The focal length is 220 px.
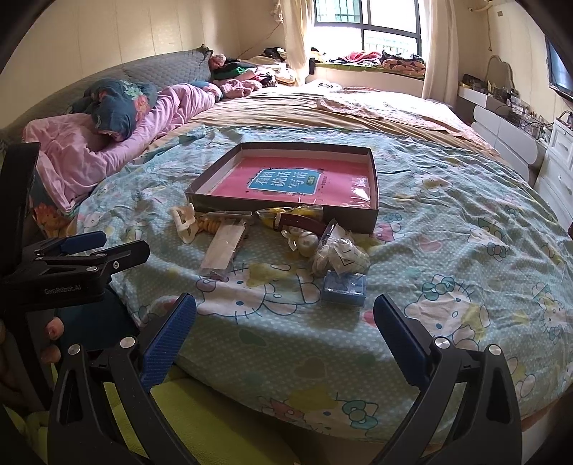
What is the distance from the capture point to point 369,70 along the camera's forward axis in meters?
2.052

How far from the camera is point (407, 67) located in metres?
1.791

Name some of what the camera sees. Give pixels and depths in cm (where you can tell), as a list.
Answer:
- small blue box (345,287): 20.0 cm
- cartoon-print sheet (466,233): 26.2 cm
- brown-strapped watch (299,222): 24.8 cm
- shallow dark box (375,186): 32.2 cm
- clear packet (226,249)

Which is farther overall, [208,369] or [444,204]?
[444,204]

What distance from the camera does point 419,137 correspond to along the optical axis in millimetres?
568

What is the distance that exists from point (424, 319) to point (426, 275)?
0.201ft

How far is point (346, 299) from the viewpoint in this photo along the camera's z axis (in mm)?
196

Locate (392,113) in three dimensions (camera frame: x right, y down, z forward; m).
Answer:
(0.484, -0.548, 0.792)

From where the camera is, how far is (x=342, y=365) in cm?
16.9

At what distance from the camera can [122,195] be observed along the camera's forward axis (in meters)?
0.452

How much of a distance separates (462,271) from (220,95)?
1.770m

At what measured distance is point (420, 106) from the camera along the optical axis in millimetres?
998

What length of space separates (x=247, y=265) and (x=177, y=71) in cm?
210.3

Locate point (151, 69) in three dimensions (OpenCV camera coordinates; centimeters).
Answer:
(-109.7, -137.0, 116.5)

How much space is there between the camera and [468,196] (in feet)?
1.055

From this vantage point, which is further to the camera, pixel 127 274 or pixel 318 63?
pixel 318 63

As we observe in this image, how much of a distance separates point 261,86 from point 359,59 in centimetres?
168.4

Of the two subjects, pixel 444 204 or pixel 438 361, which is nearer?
pixel 438 361
